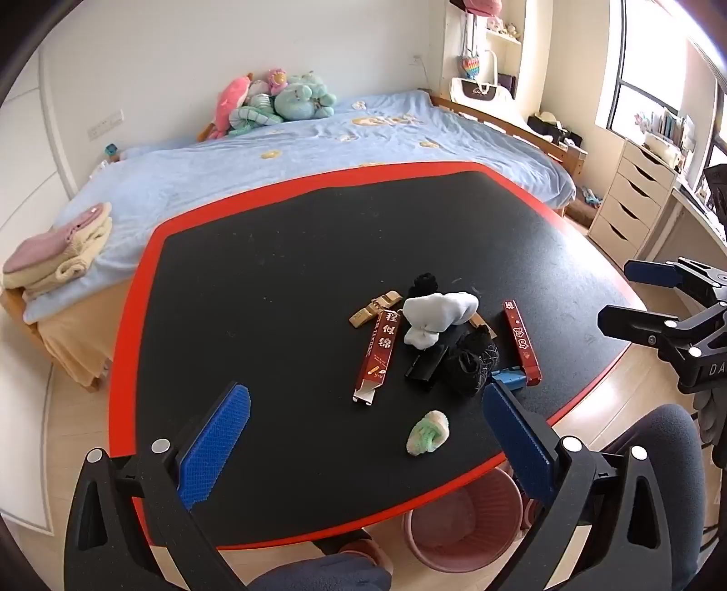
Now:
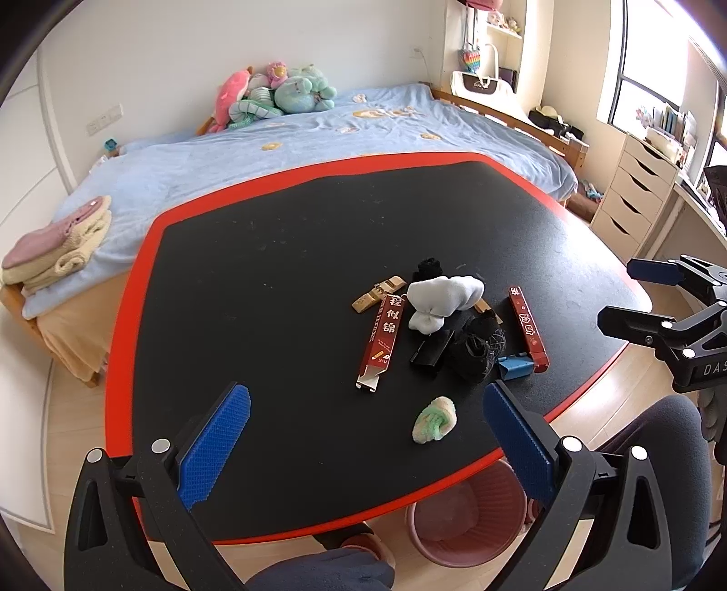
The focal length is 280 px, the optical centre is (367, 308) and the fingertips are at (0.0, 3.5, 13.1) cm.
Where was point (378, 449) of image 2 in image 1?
[374, 460]
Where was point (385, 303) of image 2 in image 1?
[381, 318]
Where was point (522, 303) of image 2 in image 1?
[517, 317]
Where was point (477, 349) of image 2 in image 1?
[470, 365]
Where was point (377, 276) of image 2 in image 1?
[374, 291]
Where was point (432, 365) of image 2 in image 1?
[426, 379]
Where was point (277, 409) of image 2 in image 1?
[276, 419]
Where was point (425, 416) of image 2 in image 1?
[419, 429]
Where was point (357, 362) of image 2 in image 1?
[353, 376]
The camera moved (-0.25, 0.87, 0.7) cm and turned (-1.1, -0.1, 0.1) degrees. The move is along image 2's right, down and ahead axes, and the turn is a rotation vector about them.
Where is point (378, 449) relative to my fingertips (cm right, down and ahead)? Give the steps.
In image 1: (374, 460)
Lens distortion: too large to triangulate
Depth by eye ≈ 18.2 cm
Right of the camera ≈ 0.8 cm
Down from the camera ≈ 10.1 cm
Offset = (right, down, depth) - fingertips = (0.8, 10.1, 18.2) - (0.0, 3.5, 13.1) = (0.8, 6.6, 5.1) cm
Between the fingers? no
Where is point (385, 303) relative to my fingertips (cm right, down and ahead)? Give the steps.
In image 1: (381, 318)
Lens distortion: small
With the camera's turn undone = (381, 318) rotated by (1.1, 0.1, -0.1) degrees = (381, 313)
Disparity in y = 313 - 303 = 10 px
Pixels from centre = 313 - 308 = 5 px
Depth = (focal length · move down - pixels from centre · move ahead) / disparity = (280 · 0.87 - 5 · 0.7) / 10 = (243.6 - 3.5) / 10 = 240.1 / 10 = 24.0 cm
Right of the camera = (x - centre x) · depth / focal length = (385 - 367) · 24.0 / 280 = 1.5 cm
Down from the camera = (y - centre y) · depth / focal length = (303 - 308) · 24.0 / 280 = -0.4 cm
Offset = (right, down, depth) - fingertips = (1.5, -0.4, 24.0) - (0.0, 3.5, 13.1) = (1.5, -3.9, 10.9) cm
Between the fingers? no
